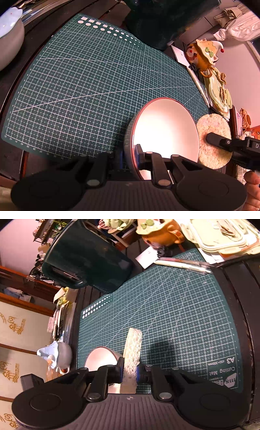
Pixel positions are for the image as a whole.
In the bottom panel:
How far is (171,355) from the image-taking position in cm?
19.5

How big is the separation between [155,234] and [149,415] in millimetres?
312

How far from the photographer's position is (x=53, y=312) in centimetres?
170.7

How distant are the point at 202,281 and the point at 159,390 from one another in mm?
211

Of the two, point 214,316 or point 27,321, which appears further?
point 27,321

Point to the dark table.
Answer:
(235, 287)

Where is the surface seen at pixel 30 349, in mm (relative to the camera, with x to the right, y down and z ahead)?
(-1393, 240, 1242)

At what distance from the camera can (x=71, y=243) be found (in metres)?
0.194

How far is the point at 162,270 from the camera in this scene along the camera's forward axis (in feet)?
0.805

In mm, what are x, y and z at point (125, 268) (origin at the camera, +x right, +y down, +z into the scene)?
(-13, -180, 307)

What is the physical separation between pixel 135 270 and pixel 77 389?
331mm

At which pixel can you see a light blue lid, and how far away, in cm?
(55, 353), 36.5 cm

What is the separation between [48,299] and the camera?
8.087 ft

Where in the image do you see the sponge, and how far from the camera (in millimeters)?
[132, 349], 120 millimeters

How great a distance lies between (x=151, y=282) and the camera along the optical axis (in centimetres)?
26.1

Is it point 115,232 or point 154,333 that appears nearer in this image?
point 154,333

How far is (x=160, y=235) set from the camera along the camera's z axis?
0.671 ft

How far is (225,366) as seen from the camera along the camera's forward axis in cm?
13.2

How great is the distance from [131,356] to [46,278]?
232.0cm

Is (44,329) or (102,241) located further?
(44,329)
